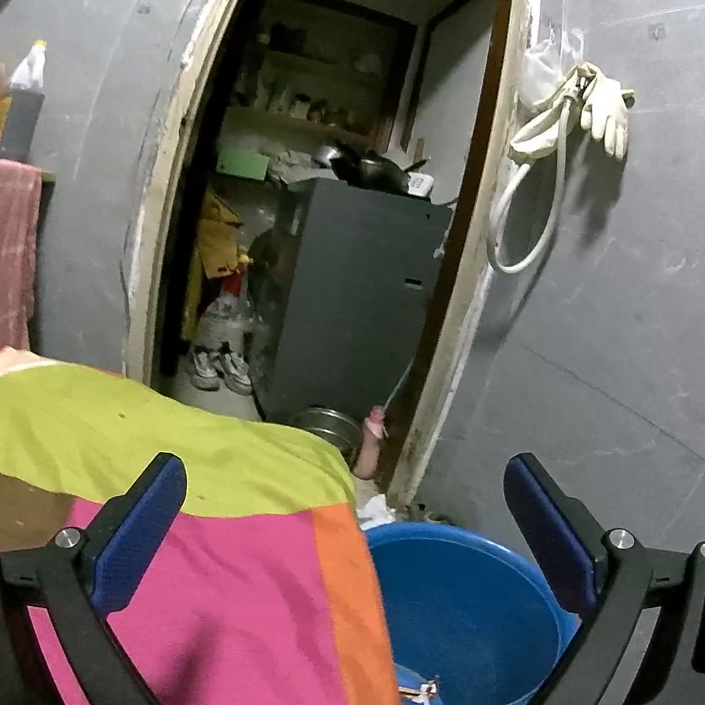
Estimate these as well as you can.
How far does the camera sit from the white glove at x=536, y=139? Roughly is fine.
Around 619 millimetres
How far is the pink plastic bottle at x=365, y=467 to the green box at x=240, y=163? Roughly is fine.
Around 1451 millimetres
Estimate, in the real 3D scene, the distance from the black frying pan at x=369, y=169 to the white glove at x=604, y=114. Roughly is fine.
Around 870 millimetres
